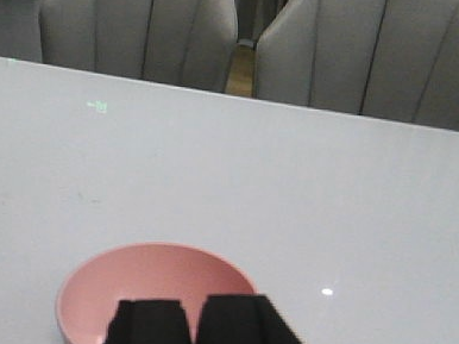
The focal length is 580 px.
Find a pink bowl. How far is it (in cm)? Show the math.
Pixel: (139, 271)
Opposite edges: (59, 322), (235, 268)
Size in the image = √((235 − 59)² + (322 − 268)²) = 184 px
Actual size ≈ 12.6 cm
Depth = focal length × actual size / size in the image = 580 × 12.6 / 184 = 39.7 cm
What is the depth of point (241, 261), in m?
0.527
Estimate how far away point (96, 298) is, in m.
0.419
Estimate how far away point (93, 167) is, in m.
0.672
